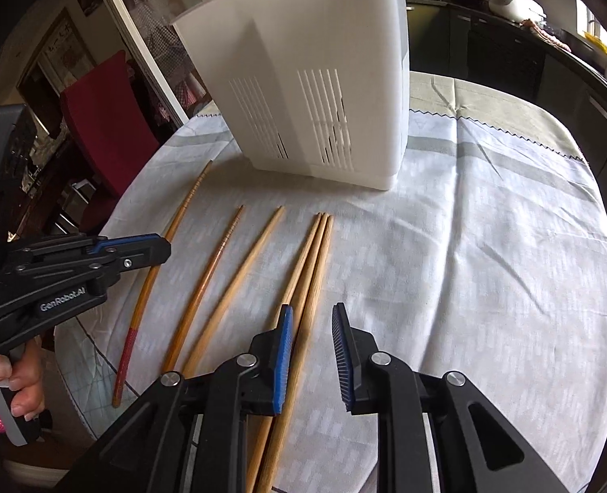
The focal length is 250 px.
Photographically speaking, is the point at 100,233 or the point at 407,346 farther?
the point at 100,233

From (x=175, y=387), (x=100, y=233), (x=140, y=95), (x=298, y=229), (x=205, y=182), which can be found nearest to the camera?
(x=175, y=387)

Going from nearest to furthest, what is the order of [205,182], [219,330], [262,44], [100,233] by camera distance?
1. [262,44]
2. [219,330]
3. [205,182]
4. [100,233]

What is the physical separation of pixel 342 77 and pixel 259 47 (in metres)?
0.05

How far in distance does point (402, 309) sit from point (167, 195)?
0.26 metres

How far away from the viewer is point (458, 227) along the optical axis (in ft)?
0.48

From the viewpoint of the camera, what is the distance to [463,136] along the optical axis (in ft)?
0.62

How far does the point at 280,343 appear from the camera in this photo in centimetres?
9.2

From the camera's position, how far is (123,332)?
17.2 centimetres

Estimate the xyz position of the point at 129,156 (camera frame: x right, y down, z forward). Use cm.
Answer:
(-76.0, -40.0, 83.8)

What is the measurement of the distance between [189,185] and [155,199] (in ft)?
0.17

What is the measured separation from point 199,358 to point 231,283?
0.190 feet

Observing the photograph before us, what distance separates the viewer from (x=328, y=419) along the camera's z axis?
110 millimetres

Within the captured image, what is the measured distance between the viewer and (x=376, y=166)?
157mm

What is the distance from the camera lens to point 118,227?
25.4 centimetres

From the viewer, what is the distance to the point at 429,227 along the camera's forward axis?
0.15m

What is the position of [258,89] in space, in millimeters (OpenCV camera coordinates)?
(-29, -101, 135)

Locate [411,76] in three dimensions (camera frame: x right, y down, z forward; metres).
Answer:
(0.155, -0.249, 0.273)

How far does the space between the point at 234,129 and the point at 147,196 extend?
0.16m

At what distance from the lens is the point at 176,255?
0.20m

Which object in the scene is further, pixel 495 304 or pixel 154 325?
pixel 154 325

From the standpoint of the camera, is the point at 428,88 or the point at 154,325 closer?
the point at 154,325

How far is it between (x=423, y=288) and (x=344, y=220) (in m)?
0.07
